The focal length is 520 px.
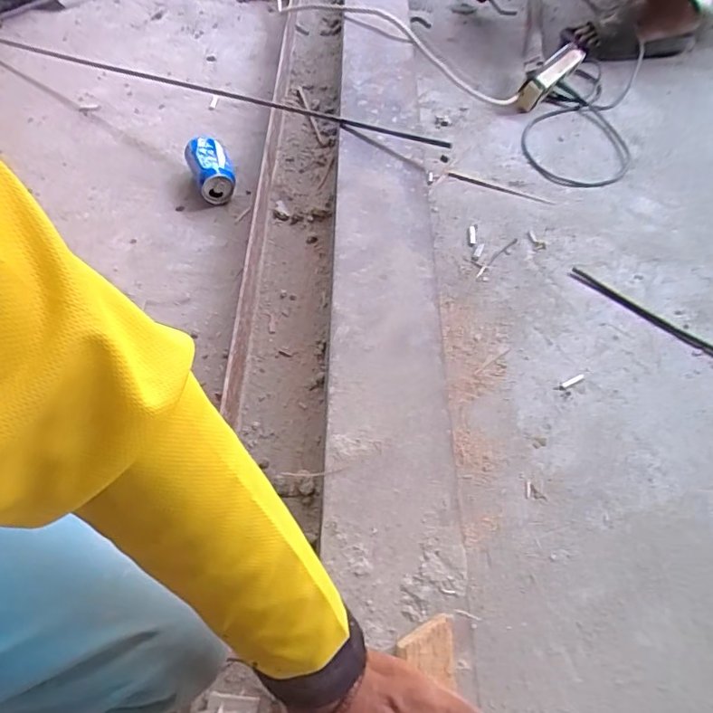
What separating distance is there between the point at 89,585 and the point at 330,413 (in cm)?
23.6

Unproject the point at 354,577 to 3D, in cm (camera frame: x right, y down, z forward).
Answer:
(-0.2, 17.6, 41.7)

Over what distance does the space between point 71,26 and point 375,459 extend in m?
1.34

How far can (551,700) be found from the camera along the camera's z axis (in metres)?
0.48

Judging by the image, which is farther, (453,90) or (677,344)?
(453,90)

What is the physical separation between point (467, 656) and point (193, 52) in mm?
1281

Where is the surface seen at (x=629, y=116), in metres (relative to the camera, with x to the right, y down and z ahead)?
(0.538, -0.474, 1.035)

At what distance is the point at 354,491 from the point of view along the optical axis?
0.45 m

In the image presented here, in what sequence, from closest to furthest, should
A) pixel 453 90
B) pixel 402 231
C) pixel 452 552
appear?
pixel 452 552, pixel 402 231, pixel 453 90

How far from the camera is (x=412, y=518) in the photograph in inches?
17.42

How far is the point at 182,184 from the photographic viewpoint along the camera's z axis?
0.89m

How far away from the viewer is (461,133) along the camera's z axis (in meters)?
1.03

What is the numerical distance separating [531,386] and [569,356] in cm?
7.7

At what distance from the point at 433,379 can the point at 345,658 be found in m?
0.28

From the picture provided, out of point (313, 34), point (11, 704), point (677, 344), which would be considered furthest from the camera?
point (313, 34)

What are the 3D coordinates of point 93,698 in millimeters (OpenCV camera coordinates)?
(-164, 214, 328)

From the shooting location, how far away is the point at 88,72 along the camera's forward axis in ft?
3.53

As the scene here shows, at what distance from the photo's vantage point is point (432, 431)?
0.49 metres

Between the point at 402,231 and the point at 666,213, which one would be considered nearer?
the point at 402,231

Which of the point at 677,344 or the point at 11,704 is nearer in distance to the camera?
the point at 11,704

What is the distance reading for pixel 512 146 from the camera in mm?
972

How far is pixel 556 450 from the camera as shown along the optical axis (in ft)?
2.04

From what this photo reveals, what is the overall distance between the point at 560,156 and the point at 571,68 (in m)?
0.27
